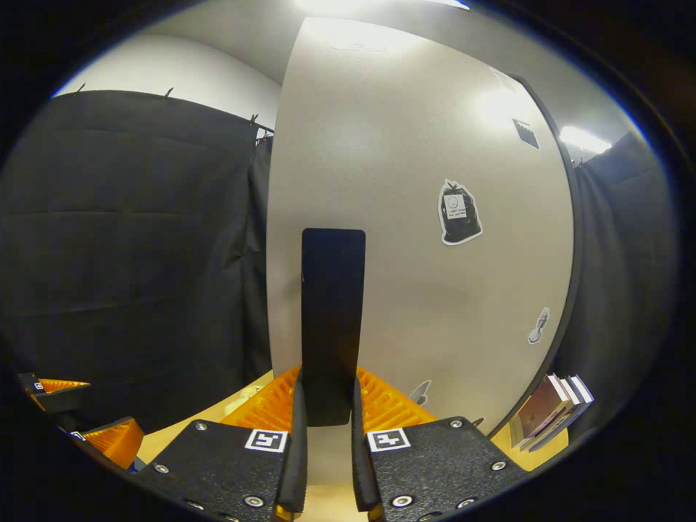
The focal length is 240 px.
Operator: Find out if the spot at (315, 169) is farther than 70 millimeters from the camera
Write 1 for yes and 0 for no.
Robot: 1
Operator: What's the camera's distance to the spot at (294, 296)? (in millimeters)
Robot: Approximately 134 millimeters
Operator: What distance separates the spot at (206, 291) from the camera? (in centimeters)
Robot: Approximately 76.1 centimeters
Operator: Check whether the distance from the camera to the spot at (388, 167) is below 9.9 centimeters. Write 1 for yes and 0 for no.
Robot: 0
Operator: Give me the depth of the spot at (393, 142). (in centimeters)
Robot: Approximately 14.1 centimeters
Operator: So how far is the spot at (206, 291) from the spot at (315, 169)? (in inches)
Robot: Approximately 32.7 inches
